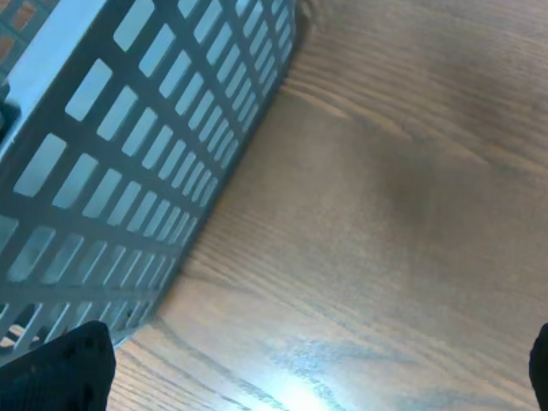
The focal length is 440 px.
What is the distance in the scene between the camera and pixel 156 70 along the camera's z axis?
218 millimetres

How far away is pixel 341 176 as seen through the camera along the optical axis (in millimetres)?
400

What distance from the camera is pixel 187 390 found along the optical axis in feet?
1.261

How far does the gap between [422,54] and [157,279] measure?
31.6 cm

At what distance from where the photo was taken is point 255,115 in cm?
38.3

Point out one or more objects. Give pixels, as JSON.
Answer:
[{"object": "grey plastic mesh basket", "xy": [181, 123]}]

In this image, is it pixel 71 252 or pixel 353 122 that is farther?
pixel 353 122

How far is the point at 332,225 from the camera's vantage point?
0.391 metres

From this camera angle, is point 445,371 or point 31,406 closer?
point 31,406

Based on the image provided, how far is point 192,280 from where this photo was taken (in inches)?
15.97

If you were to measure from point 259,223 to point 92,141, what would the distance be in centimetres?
21.9

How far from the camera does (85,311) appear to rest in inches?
10.49

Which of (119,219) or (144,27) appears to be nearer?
(144,27)

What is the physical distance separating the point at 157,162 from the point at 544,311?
1.037 feet

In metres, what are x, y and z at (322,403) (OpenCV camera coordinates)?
(0.040, 0.161, 0.358)

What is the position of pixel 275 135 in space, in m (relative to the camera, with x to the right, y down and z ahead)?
(0.002, -0.067, 0.423)

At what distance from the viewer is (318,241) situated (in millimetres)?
390

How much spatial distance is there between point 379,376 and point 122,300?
207 millimetres
